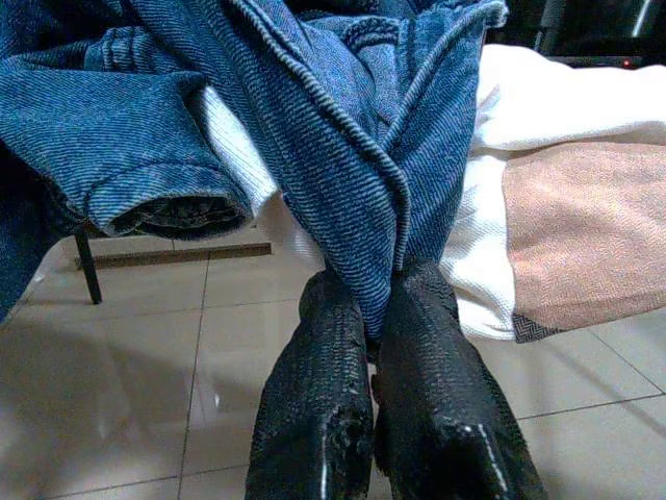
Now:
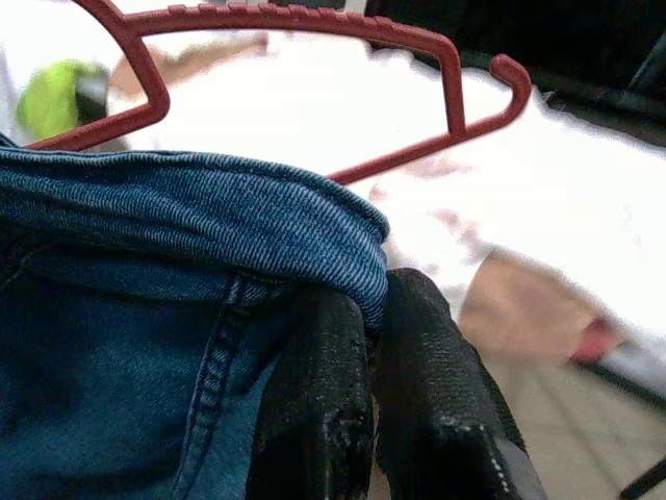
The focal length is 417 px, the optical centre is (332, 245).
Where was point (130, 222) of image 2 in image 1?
moved
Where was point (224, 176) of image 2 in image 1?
moved
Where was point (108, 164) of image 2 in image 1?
moved
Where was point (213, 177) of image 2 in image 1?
moved
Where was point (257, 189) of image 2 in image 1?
moved
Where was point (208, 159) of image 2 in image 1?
moved
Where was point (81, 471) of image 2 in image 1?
out of view
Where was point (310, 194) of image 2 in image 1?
moved
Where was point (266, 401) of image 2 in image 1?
on the gripper
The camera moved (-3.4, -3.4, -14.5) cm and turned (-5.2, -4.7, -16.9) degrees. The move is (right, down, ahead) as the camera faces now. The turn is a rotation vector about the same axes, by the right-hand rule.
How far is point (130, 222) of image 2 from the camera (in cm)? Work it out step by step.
Same point in image 1: it moved, so can't triangulate
Depth ≈ 9.0 cm
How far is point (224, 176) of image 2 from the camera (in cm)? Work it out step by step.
Same point in image 1: it moved, so can't triangulate
Depth ≈ 8.8 cm
